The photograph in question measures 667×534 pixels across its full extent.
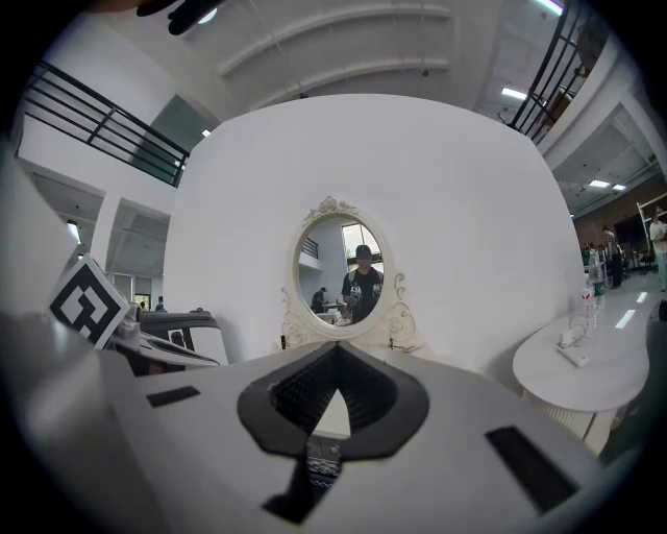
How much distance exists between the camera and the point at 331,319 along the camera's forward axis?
742mm

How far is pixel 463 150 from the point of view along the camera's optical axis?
651 millimetres

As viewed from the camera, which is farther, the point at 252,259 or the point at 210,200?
the point at 210,200

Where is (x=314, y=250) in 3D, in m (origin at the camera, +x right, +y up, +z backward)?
(-0.116, 0.084, -0.825)

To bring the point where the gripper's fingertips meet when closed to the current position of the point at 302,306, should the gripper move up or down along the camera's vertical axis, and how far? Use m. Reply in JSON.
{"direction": "down", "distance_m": 0.146}

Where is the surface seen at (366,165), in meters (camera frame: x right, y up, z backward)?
(0.166, 0.561, -0.776)

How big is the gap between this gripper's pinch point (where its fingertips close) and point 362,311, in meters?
0.637

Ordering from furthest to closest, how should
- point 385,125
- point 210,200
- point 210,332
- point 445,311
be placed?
1. point 210,200
2. point 385,125
3. point 210,332
4. point 445,311

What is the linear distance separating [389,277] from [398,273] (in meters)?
0.045

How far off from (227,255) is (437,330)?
1.256 meters

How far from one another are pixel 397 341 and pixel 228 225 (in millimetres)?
1223

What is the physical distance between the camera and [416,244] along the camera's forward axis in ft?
2.173

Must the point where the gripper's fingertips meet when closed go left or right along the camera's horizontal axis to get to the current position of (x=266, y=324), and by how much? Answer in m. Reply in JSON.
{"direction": "left", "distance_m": 0.382}

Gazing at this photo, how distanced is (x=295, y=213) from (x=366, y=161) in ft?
1.630

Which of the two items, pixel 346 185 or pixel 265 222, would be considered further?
pixel 265 222

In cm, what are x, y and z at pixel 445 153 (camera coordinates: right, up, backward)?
(62.2, 64.4, -67.6)

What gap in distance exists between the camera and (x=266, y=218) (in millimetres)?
883

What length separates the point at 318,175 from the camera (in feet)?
2.746

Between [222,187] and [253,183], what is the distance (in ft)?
1.149

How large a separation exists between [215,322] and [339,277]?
761 millimetres

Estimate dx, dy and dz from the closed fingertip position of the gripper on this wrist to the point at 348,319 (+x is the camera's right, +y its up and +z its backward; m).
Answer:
(0.065, -0.197, -0.615)

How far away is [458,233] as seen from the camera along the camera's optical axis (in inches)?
24.33

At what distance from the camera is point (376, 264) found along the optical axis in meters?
0.722

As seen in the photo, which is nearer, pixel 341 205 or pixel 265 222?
pixel 341 205

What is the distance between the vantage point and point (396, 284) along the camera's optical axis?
0.663 m

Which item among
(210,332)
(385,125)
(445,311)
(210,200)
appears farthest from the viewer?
(210,200)

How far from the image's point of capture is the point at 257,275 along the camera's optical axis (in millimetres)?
853
